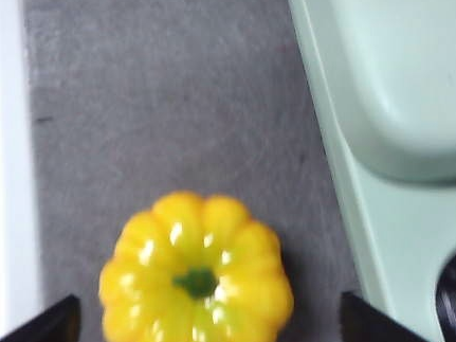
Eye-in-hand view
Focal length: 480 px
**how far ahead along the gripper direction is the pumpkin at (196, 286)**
About 5.9 centimetres

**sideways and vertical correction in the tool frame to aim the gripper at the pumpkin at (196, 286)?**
0.6 centimetres to the left / 3.0 centimetres down

